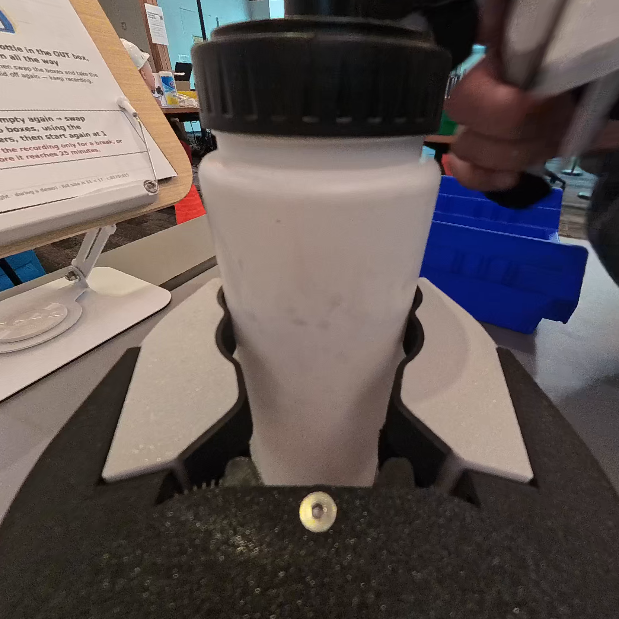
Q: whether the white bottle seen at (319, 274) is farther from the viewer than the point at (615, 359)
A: No.
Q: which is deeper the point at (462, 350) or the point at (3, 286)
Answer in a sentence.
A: In this photo, of the point at (462, 350) and the point at (3, 286), the more distant one is the point at (3, 286).
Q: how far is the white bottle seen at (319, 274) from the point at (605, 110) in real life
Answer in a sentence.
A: The 3D distance between the point at (605, 110) and the white bottle seen at (319, 274) comes to 9.4 centimeters.
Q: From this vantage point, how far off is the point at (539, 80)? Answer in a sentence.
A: Relative to the camera, the point at (539, 80) sits at a depth of 5.5 centimeters.
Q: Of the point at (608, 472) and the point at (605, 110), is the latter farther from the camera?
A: No.
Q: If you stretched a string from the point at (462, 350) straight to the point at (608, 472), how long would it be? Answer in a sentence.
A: The distance of the point at (462, 350) from the point at (608, 472) is about 20.3 centimeters.
